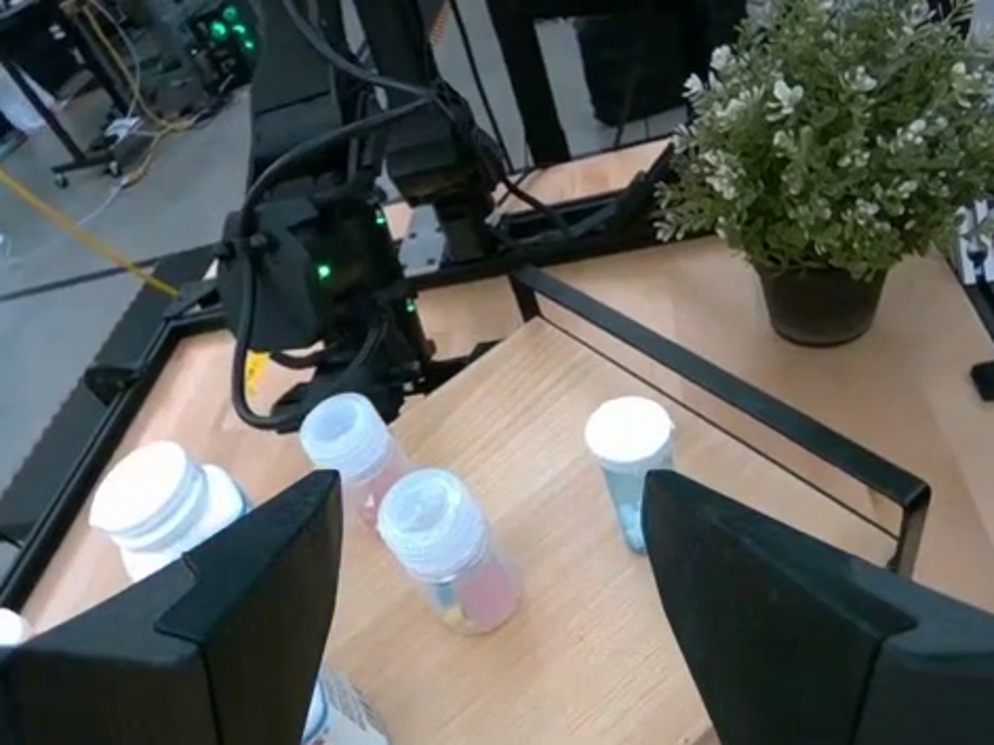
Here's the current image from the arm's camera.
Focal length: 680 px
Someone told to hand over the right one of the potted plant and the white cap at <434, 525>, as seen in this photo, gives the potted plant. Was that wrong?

no

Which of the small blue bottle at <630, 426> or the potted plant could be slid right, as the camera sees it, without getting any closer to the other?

the potted plant

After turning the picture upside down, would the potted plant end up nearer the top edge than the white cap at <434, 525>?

no

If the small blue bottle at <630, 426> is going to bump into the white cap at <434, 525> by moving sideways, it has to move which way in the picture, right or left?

left

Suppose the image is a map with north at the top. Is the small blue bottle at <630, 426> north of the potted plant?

no

